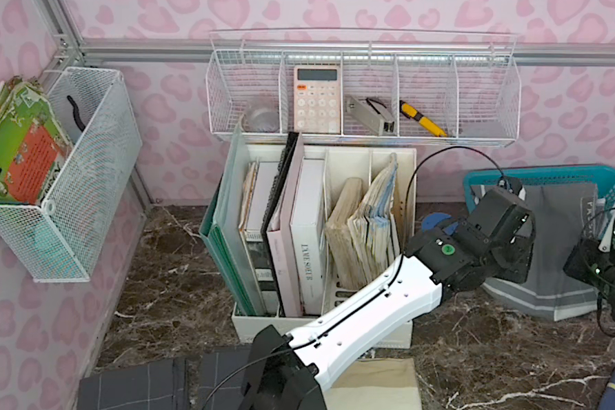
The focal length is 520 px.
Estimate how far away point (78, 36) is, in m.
0.946
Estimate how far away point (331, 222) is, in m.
0.927
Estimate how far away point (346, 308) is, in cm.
56.5
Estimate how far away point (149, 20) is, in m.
0.938
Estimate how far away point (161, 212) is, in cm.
122.9
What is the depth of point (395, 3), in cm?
92.7
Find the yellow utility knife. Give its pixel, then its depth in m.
(427, 123), 0.996 m
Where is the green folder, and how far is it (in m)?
(220, 233), 0.771 m
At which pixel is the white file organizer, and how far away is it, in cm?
(324, 219), 93.3 cm
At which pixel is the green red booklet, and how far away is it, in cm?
(23, 145), 74.8 cm
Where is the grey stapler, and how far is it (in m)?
(369, 110), 1.009 m
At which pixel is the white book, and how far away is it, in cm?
(307, 223), 83.3 cm
